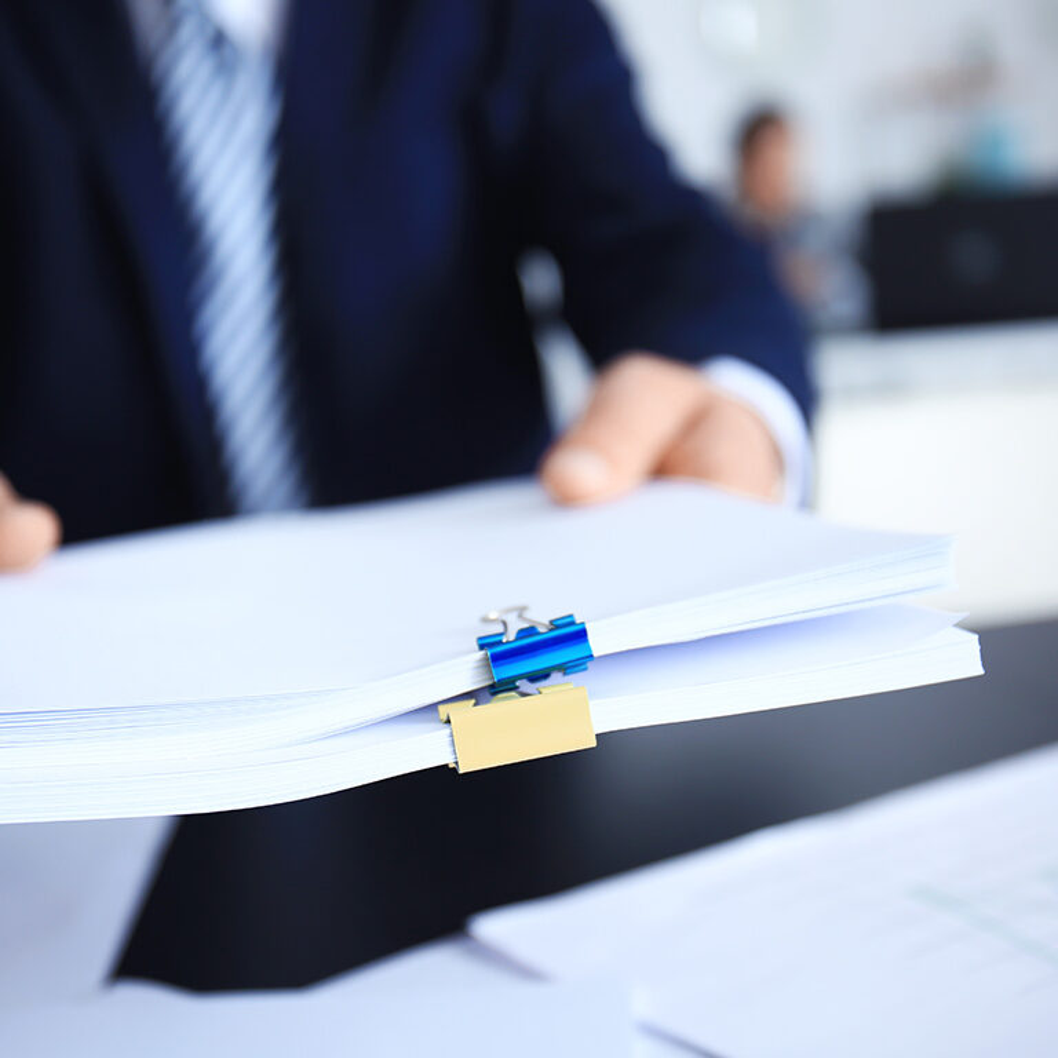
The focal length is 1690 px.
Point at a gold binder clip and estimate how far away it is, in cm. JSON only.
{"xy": [520, 726], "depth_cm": 37.9}
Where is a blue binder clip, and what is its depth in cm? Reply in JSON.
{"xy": [533, 648], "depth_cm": 38.8}
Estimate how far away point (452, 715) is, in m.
0.379
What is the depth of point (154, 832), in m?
0.548
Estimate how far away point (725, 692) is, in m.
0.392
